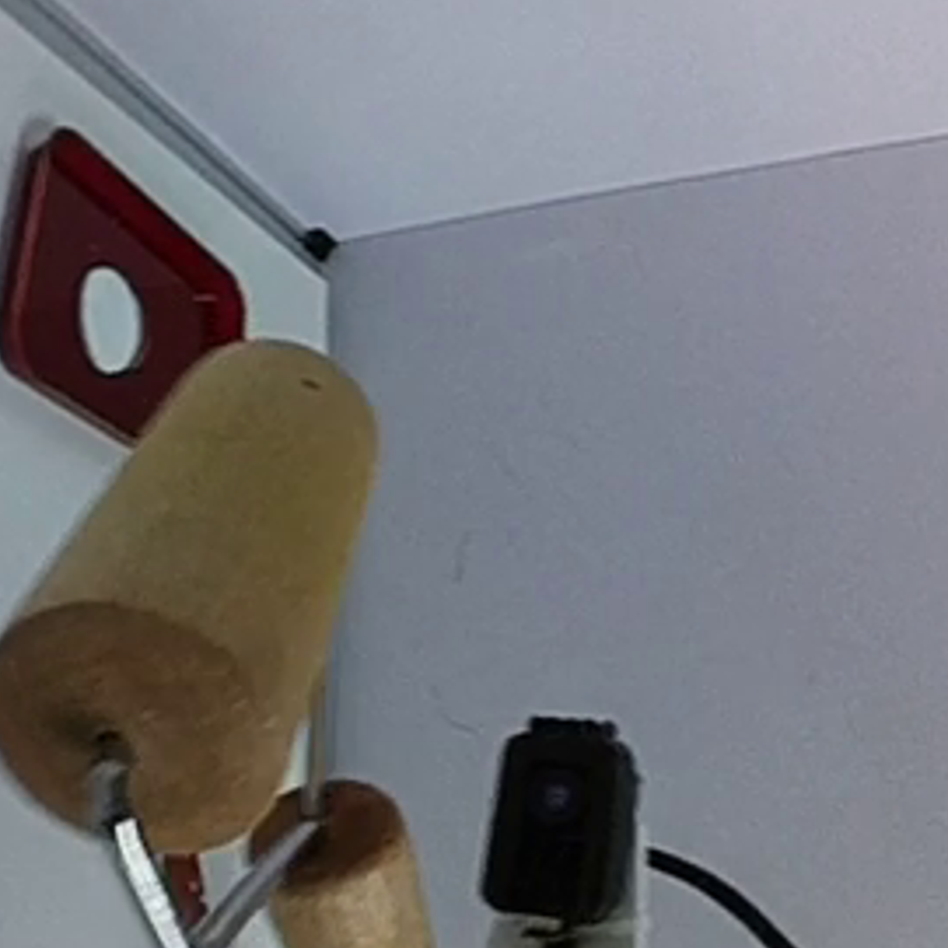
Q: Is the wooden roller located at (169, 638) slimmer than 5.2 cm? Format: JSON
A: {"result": true}
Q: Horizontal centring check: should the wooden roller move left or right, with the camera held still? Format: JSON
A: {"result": "right"}
